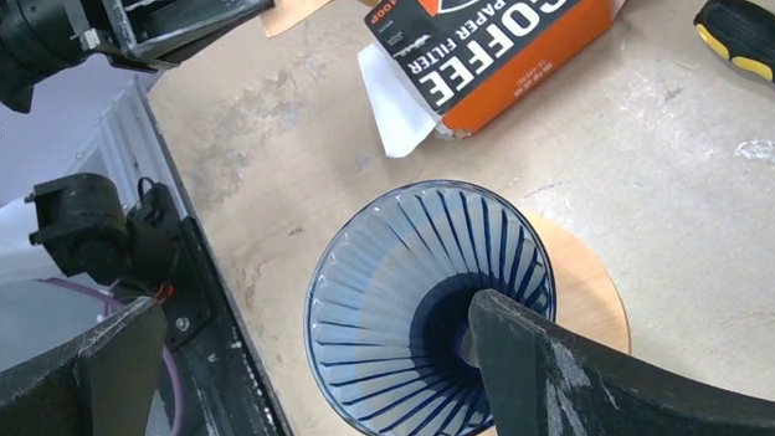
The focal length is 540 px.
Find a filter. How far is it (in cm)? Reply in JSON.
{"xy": [439, 244], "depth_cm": 22.6}
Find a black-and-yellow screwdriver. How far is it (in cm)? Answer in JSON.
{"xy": [742, 30], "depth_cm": 30.9}
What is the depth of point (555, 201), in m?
0.373
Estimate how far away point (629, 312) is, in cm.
33.0
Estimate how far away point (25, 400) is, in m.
0.080
